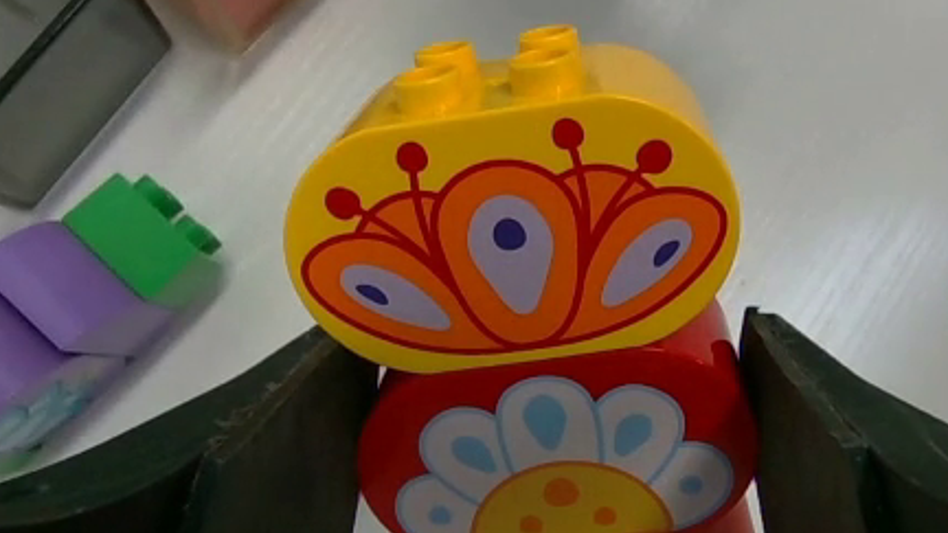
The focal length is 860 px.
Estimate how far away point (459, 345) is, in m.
0.126
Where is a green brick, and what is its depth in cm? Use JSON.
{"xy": [130, 224], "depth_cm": 23.1}
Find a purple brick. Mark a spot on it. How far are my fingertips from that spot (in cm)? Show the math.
Where the fingertips would meet: pixel (559, 334), depth: about 14.9 cm
Purple brick: pixel (42, 268), depth: about 21.4 cm
Forward = object depth - fingertip depth = 21.4 - 14.9 = 6.5 cm
Right of the fingertips: about -13.3 cm
Down from the fingertips: about -0.8 cm
Total distance = sqrt(forward^2 + right^2 + down^2) = sqrt(6.5^2 + (-13.3)^2 + (-0.8)^2) = 14.8 cm
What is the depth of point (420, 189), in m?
0.114
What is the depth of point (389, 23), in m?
0.301
